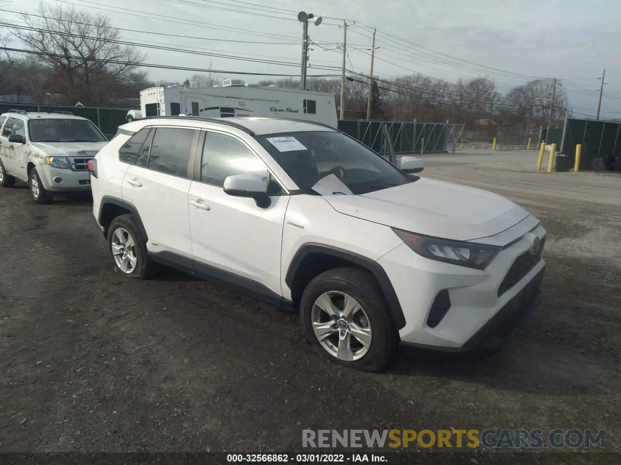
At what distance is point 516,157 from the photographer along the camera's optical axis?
32.9m

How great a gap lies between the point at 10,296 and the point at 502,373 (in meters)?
4.56

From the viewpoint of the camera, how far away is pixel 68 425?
2.77 meters

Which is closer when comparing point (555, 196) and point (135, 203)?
point (135, 203)

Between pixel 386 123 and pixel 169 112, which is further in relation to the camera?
pixel 386 123

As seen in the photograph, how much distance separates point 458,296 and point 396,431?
88cm

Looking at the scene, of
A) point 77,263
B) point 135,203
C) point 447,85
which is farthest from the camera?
point 447,85

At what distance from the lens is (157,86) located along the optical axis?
687 inches

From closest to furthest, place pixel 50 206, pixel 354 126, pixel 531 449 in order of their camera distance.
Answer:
pixel 531 449 → pixel 50 206 → pixel 354 126

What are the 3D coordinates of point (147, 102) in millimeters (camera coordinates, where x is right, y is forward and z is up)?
(-5617, 16188, 4488)

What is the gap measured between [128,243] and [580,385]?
14.1ft

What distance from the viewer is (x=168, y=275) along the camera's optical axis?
5227 mm

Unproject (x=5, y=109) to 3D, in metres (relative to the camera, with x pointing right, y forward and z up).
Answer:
(-14.18, 21.77, 5.73)

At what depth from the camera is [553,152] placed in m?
19.4

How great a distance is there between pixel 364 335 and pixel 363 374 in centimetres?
32

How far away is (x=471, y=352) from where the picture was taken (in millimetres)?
2918

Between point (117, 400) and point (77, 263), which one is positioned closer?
point (117, 400)

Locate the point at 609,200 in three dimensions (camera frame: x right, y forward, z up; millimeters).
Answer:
(7375, 11539, 785)

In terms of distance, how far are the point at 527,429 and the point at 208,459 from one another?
1856 mm

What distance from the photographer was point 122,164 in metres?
4.97

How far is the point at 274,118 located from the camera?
15.6 ft

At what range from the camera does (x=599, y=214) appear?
9484 mm

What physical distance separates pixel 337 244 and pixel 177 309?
78.4 inches
